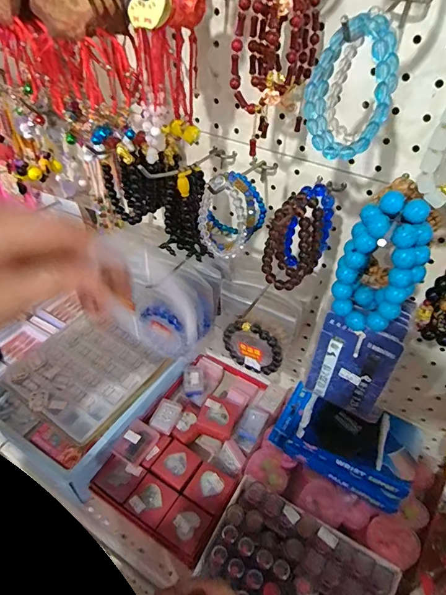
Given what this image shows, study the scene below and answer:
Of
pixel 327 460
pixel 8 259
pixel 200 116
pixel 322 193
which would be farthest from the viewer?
pixel 327 460

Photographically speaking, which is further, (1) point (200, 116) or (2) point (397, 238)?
(1) point (200, 116)

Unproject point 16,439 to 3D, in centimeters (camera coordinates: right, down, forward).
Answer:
(-28.4, 19.5, 54.5)

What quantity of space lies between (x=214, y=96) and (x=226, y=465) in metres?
0.470

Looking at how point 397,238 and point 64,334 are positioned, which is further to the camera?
point 64,334

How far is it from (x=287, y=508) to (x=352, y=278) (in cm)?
30.6

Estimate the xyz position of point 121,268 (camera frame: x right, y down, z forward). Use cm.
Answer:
(-5.4, -1.6, 20.9)

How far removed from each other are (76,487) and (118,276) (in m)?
0.414

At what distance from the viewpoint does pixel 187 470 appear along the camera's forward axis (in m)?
0.541

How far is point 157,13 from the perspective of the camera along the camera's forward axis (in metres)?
0.264

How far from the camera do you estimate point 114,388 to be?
569mm

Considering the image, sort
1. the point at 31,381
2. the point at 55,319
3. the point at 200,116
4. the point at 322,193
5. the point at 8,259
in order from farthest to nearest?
1. the point at 55,319
2. the point at 31,381
3. the point at 200,116
4. the point at 322,193
5. the point at 8,259

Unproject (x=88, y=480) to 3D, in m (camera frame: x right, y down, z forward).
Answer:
(-0.178, 0.243, 0.526)

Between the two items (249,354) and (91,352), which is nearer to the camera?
(249,354)

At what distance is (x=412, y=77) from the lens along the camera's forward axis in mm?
303

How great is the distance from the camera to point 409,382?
485mm

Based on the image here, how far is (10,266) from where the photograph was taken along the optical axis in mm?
201

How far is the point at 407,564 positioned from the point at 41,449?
0.466 metres

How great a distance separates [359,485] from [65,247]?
0.457 m

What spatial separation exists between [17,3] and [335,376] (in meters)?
0.440

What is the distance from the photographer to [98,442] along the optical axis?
52.3 cm

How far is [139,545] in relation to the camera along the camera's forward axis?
50.5 cm

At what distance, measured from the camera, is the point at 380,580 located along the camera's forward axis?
42.1cm
